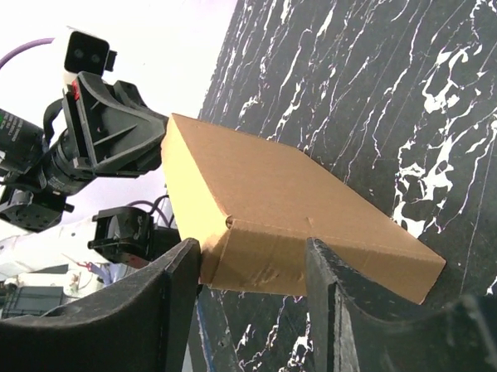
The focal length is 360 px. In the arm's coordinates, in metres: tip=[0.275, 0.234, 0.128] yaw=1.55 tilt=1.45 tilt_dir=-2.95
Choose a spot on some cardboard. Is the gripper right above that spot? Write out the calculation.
Cardboard: at (255, 199)
Where the gripper would land: (251, 245)
Gap right in the picture ≈ -0.012 m
Gap up in the picture ≈ 0.029 m
Picture right, in the arm's axes = (cos(yaw), sin(yaw)) = (cos(1.55), sin(1.55)) = (0.021, 1.000)
Picture up, in the arm's axes = (-sin(yaw), cos(yaw)) = (-1.000, 0.021)
Move = gap right × picture right + gap up × picture up = -0.012 × (0.021, 1.000) + 0.029 × (-1.000, 0.021) = (-0.029, -0.011) m
Target = tip + move = (0.275, 0.234) + (-0.029, -0.011) = (0.246, 0.223) m
Distance to move = √((-0.029)² + (-0.011)²) = 0.031 m
Lined up (within 0.02 m)? 0.031 ≥ 0.02, so no
